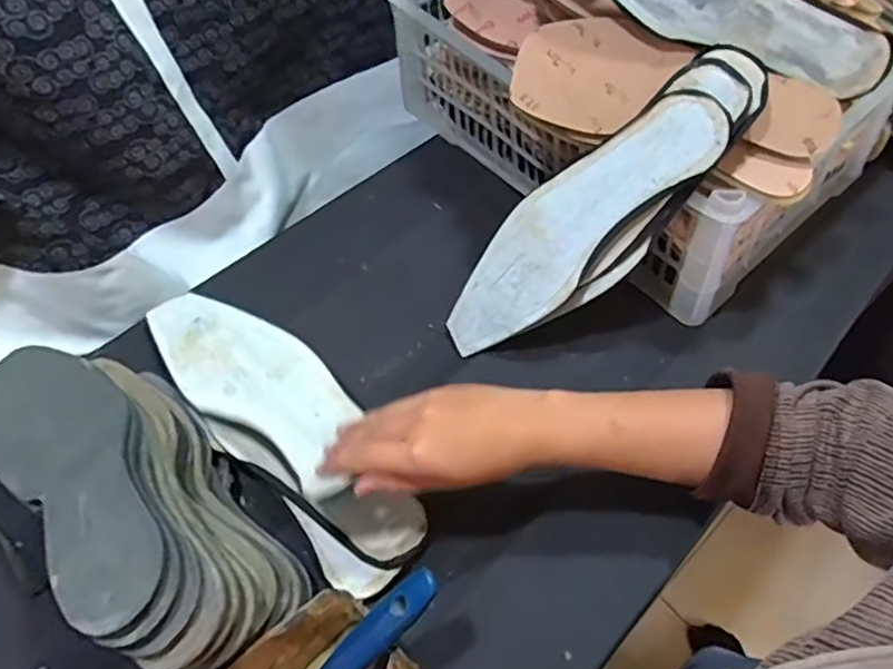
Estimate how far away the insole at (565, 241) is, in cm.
52.1
